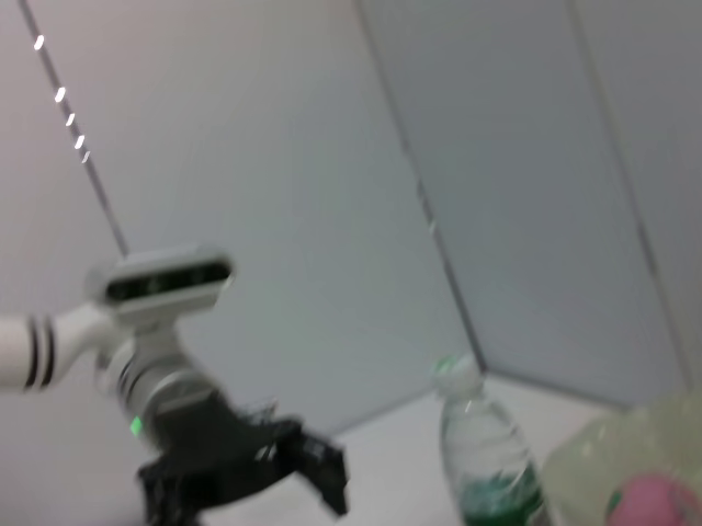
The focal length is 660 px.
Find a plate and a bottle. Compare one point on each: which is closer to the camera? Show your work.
Plate: pixel (603, 461), depth: about 55.2 cm
Bottle: pixel (482, 461), depth: about 42.9 cm
Comparison: 42.9 < 55.2
Closer to the camera: bottle
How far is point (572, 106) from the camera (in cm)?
60.4
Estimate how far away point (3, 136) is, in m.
0.773
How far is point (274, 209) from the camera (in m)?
0.880
